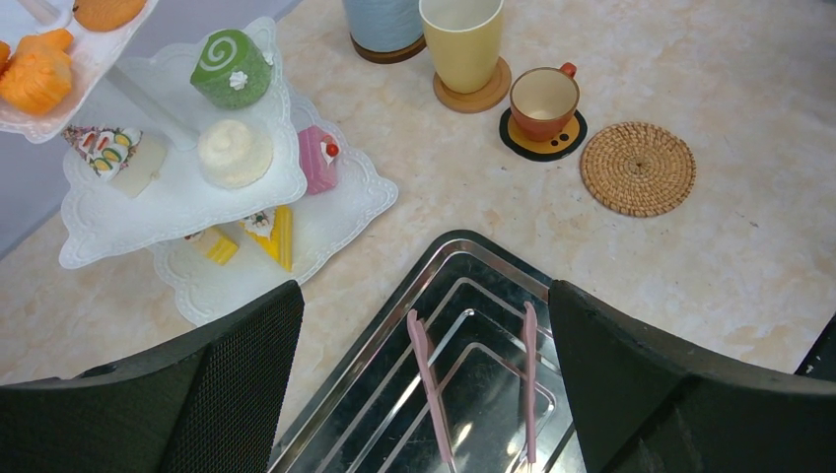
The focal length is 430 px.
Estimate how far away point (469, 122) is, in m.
0.48
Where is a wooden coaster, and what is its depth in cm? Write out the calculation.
Location: (637, 160)
Endpoints: (581, 169), (695, 169)
Apparent size = 695 - 581 = 114 px
Actual size ≈ 10.9 cm
Distance = focal length · actual size / apparent size = 430 · 10.9 / 114 = 41.1 cm
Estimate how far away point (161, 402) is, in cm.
6.9
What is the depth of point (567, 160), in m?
0.44
